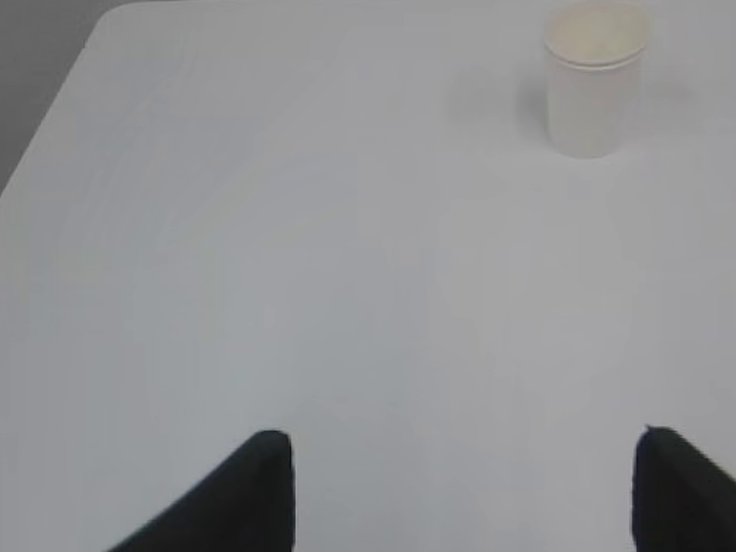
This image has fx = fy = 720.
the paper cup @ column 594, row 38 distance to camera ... 19.6 in
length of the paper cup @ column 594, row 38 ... 4.0 in
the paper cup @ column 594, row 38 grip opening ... 2.3 in
